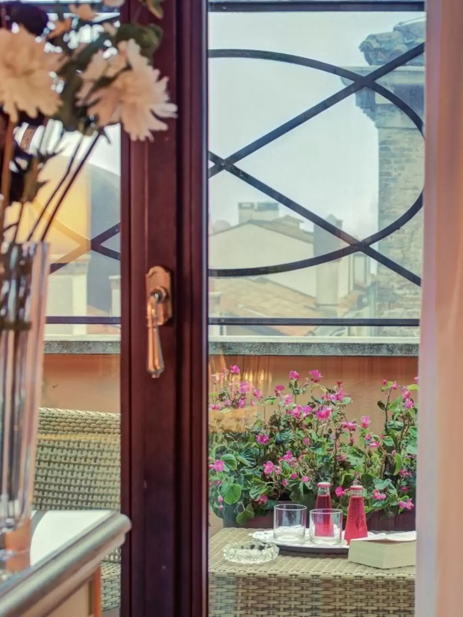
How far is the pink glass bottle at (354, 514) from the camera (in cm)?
212.3
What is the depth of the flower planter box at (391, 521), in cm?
211.1
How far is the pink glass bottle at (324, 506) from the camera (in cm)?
213.3
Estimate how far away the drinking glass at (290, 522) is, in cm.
214.5
